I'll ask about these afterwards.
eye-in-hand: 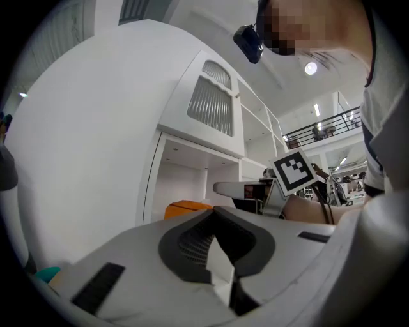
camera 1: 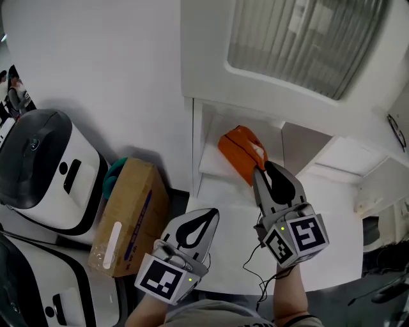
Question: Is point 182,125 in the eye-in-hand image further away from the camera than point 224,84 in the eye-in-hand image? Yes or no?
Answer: No.

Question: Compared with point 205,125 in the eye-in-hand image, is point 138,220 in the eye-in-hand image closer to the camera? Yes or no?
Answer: Yes.

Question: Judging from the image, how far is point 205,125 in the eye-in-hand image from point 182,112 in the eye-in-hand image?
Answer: 7.4 centimeters.

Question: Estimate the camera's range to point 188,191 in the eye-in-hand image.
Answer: 44.3 centimeters.

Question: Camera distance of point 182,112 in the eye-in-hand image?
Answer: 22.9 centimeters.

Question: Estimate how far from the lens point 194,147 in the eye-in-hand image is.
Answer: 26.2 centimeters.

